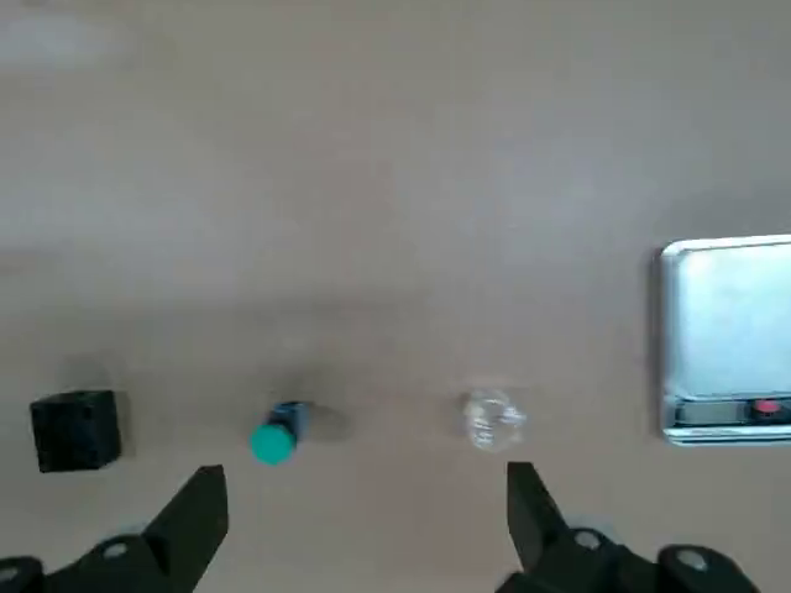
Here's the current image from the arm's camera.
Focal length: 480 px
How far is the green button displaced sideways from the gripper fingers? Looks like 103 mm to the left.
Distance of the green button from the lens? I'd say 433 mm.
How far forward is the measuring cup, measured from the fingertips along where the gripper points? Roughly 330 mm ahead of the tips.
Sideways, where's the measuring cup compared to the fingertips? Looks like 106 mm to the right.
